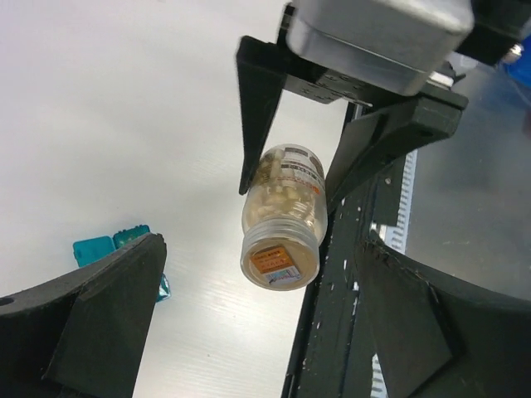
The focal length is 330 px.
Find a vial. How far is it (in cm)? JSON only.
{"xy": [284, 219], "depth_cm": 16.4}
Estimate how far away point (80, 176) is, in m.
0.376
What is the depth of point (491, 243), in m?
0.562
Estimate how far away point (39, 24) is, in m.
0.405
